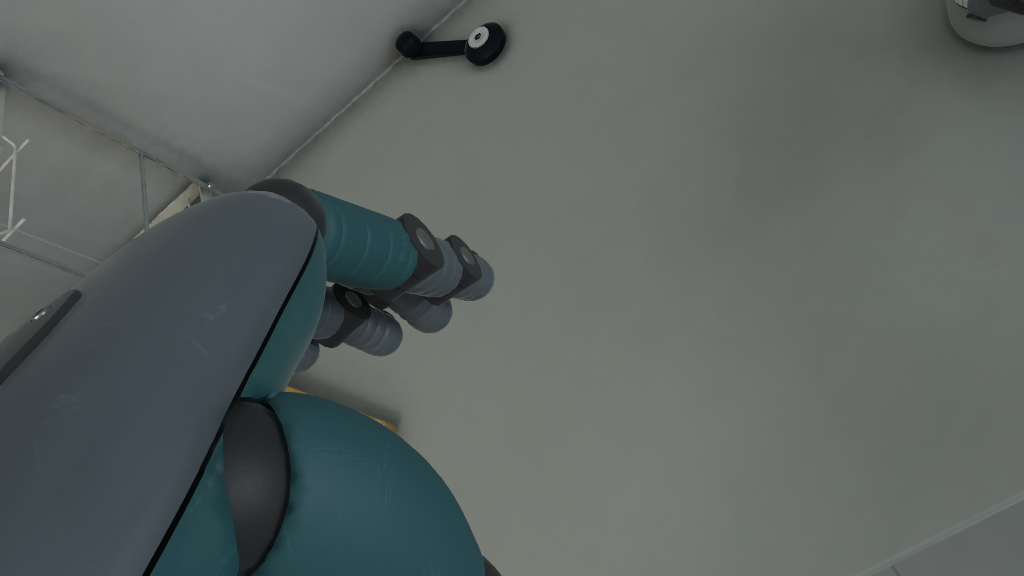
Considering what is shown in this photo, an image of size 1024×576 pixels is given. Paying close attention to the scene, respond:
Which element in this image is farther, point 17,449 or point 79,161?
point 79,161

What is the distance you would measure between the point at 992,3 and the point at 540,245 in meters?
0.309

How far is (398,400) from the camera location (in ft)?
1.956

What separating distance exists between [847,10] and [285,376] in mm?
500

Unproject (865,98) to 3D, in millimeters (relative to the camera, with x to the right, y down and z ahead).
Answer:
(216, -116, 470)

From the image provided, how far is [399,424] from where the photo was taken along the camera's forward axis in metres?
0.587

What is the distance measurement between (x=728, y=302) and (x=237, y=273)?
0.403 meters

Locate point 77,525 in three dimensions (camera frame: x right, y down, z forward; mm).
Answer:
(-41, 22, 72)

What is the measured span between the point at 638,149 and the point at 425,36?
0.962 ft

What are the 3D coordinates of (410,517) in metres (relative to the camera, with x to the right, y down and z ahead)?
(-0.014, 0.031, 0.103)

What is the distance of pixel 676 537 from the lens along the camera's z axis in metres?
0.440

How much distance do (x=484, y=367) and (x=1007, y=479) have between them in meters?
0.323

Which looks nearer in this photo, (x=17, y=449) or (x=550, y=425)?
(x=17, y=449)

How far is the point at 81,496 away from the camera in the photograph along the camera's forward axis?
74 mm

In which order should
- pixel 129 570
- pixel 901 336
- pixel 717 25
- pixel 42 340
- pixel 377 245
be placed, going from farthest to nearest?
pixel 717 25, pixel 901 336, pixel 377 245, pixel 42 340, pixel 129 570

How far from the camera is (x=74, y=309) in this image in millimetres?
100

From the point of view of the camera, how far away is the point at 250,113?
745 millimetres

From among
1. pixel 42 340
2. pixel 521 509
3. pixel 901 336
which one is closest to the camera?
pixel 42 340

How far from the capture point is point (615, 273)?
1.727 ft

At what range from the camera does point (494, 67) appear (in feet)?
2.203

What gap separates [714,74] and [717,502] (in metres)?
0.291

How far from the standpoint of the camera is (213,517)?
84 millimetres

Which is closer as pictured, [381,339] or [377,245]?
[377,245]
